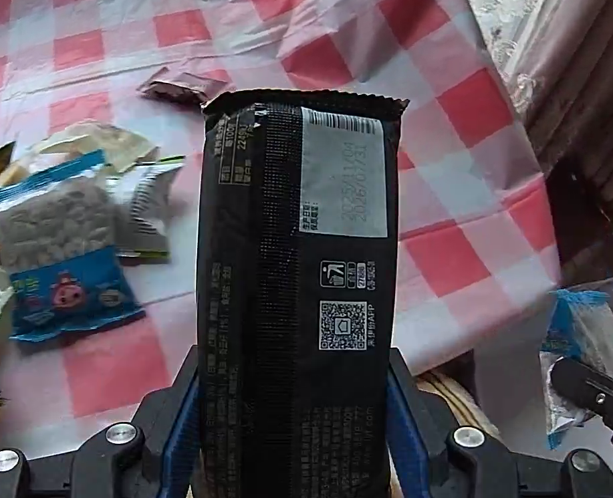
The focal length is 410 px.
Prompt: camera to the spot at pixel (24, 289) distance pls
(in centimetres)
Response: 18.0 centimetres

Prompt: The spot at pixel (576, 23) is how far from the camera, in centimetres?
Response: 75.2 centimetres

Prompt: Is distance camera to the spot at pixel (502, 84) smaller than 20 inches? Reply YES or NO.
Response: YES

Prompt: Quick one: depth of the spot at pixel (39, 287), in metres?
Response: 0.184 metres

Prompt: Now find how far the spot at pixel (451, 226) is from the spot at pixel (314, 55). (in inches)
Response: 8.3 inches

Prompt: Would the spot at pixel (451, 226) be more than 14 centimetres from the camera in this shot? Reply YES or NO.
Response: YES

